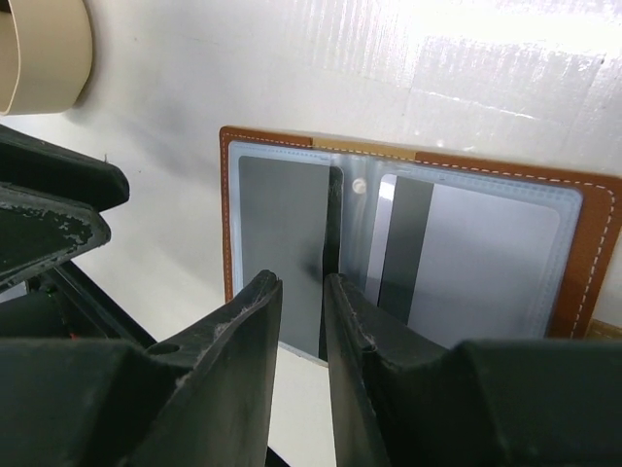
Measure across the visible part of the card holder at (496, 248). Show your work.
Actual size: about 15.6 cm
Edge pixels: (224, 236), (602, 278)
Apparent size = sqrt((602 - 224)^2 + (278 - 236)^2) = 380 px
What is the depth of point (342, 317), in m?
0.094
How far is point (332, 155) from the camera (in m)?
0.145
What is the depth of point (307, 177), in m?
0.154
